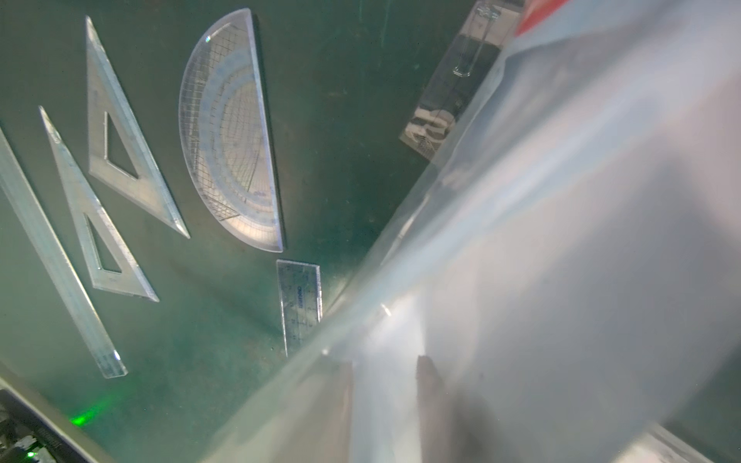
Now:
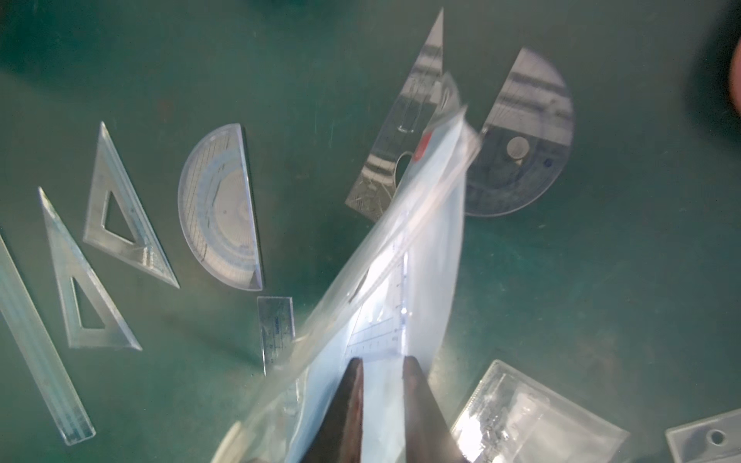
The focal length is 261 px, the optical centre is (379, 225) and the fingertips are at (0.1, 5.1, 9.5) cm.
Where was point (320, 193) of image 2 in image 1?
[363, 121]
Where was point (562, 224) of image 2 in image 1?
out of view
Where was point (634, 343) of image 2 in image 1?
out of view
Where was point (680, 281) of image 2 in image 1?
out of view
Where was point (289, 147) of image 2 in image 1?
[320, 46]
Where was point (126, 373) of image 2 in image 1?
[147, 322]
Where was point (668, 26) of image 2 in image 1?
out of view
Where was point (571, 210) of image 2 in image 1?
out of view
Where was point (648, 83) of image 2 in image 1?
out of view
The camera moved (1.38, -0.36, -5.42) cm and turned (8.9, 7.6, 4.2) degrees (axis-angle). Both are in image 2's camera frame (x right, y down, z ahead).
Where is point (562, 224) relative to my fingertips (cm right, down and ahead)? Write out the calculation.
Same point in image 1: out of view, so can't triangulate
Depth by eye ≈ 15.0 cm
Right of the camera = (x − centre x) × depth / focal length = (562 − 379) × 15.0 / 261 = 10.5 cm
Down from the camera = (y − centre y) × depth / focal length = (224 − 225) × 15.0 / 261 = -0.1 cm
Offset = (right, down, depth) − fingertips = (10.5, -0.1, 15.0) − (0.1, 5.1, 9.5) = (10.4, -5.2, 5.5) cm
If I closed now, would that point be between the fingertips? no
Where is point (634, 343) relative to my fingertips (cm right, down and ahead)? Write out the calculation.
Same point in image 1: out of view, so can't triangulate
Depth by eye ≈ 15.0 cm
Right of the camera ≈ 14.7 cm
Down from the camera ≈ 6.4 cm
Offset = (right, down, depth) − fingertips = (14.7, 6.4, 15.0) − (0.1, 5.1, 9.5) = (14.6, 1.3, 5.5) cm
If I closed now, would that point be between the fingertips? no
